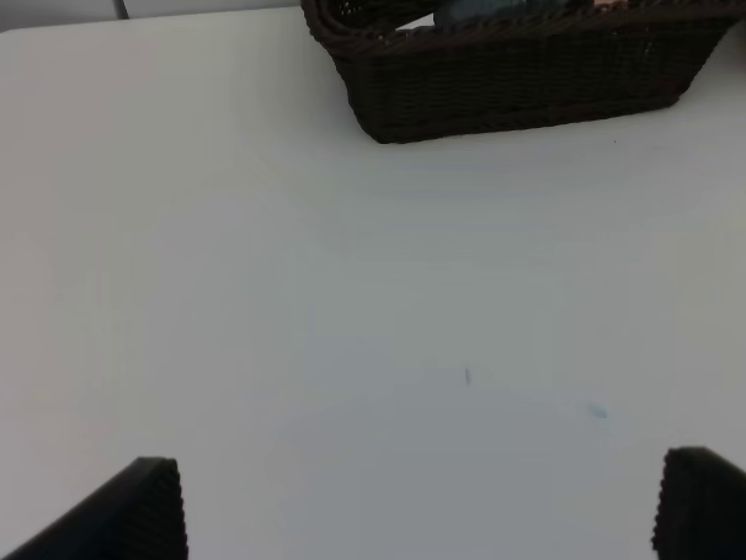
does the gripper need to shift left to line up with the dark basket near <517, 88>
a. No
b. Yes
a. No
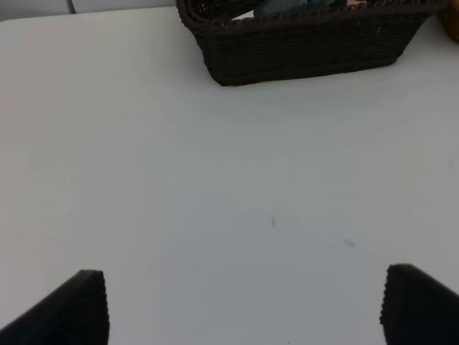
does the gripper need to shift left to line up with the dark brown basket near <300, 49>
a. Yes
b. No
b. No
